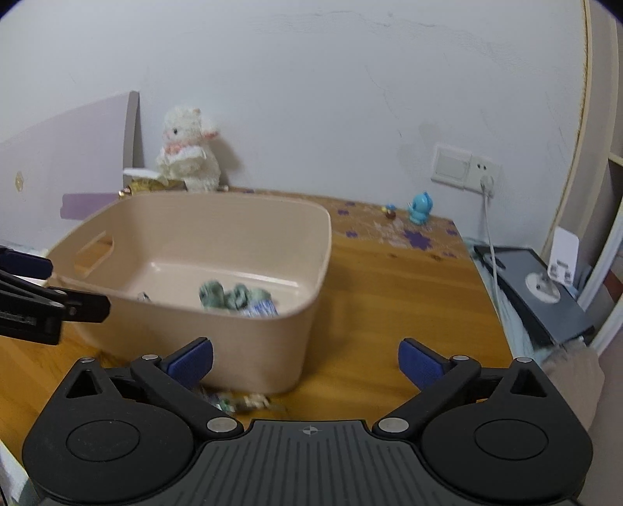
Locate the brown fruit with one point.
I don't see the brown fruit anywhere in the frame.

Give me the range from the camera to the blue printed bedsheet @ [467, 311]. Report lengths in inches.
There isn't a blue printed bedsheet in this view.

